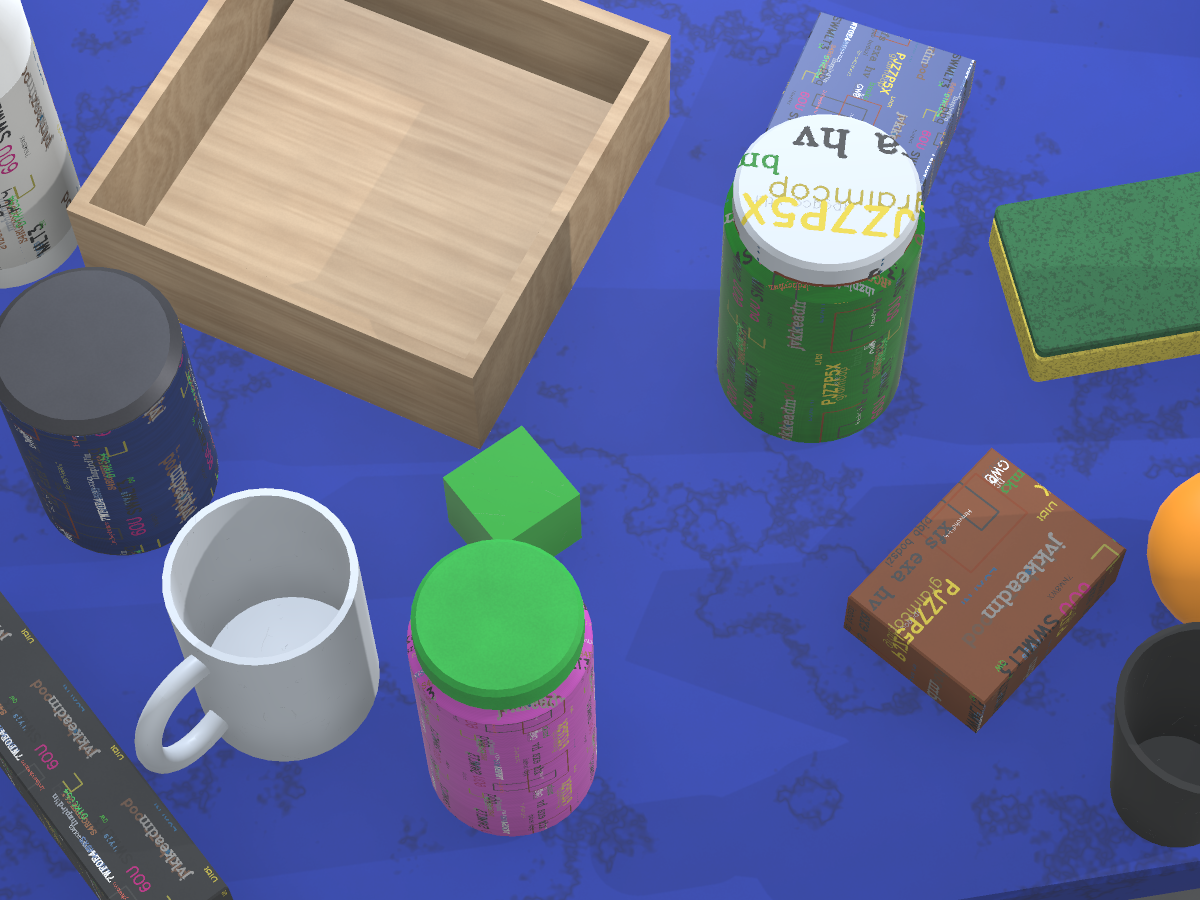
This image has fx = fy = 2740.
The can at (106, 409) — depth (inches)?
approximately 40.2 in
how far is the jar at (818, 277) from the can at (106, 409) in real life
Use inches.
approximately 10.6 in
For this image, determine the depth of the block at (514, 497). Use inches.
approximately 42.6 in
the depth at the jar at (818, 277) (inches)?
approximately 40.2 in
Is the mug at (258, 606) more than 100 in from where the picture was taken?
no
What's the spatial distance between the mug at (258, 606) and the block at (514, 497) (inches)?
approximately 4.5 in
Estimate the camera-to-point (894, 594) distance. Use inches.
approximately 42.1 in
